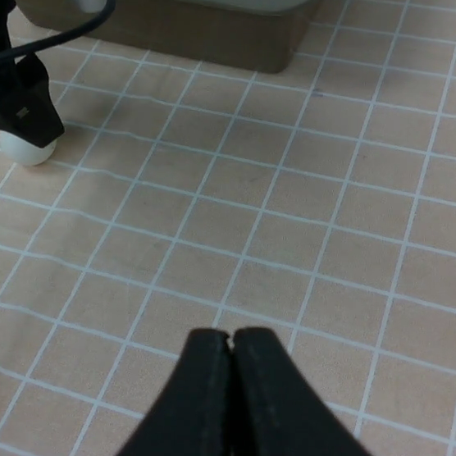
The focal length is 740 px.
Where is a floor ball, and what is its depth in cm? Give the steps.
Location: (26, 150)
Opposite edges: (0, 147), (51, 154)
Size in pixels = sqrt((51 - 0)**2 + (154 - 147)**2) = 51 px
Actual size ~ 3.7 cm
Depth = focal length * actual size / size in pixels = 740 * 3.7 / 51 = 53.7 cm
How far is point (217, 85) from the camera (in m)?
0.584
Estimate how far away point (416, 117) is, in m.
0.539
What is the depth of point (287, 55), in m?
0.568
